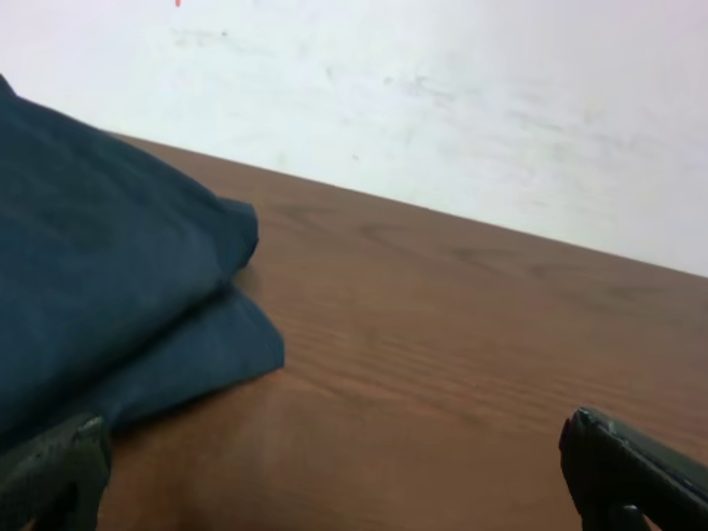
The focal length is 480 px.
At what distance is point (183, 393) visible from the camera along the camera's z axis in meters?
0.24

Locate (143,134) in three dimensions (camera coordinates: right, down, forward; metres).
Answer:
(-0.252, -0.156, 0.563)

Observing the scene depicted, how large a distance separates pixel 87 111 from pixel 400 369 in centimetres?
47.1

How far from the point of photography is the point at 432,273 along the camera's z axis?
1.609 feet

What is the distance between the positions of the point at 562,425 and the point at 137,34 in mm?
557

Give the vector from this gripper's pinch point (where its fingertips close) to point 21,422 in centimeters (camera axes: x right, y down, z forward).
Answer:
(-10.3, 1.7, 5.4)

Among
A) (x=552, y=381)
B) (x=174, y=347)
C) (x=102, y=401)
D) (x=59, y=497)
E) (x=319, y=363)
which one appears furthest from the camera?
(x=552, y=381)

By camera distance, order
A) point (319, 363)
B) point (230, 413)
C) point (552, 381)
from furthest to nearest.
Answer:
point (552, 381)
point (319, 363)
point (230, 413)

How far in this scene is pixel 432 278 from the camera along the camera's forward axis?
485 millimetres

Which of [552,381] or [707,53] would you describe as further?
[707,53]

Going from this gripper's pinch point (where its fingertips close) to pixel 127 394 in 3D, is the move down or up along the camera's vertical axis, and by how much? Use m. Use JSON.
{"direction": "down", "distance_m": 0.023}

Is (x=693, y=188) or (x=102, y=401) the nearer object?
(x=102, y=401)

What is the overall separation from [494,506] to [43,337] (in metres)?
0.26

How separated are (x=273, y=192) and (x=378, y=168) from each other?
0.442 ft

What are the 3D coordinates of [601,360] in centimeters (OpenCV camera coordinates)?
(22.6, 8.7, 44.4)

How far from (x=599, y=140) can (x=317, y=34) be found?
35.1cm

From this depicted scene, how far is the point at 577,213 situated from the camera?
625 mm

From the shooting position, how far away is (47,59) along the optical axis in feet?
1.70

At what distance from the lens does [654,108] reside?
556 millimetres

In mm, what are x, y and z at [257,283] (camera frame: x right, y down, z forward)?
(-81, 15, 399)

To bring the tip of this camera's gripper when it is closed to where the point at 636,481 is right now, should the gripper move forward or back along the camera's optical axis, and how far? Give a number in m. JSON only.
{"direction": "back", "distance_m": 0.022}

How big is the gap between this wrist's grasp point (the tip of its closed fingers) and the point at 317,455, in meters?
0.20

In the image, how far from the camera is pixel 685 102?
0.55m

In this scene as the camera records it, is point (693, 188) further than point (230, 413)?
Yes

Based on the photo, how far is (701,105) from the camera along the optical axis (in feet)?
1.82

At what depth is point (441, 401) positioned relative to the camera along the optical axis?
0.34 meters
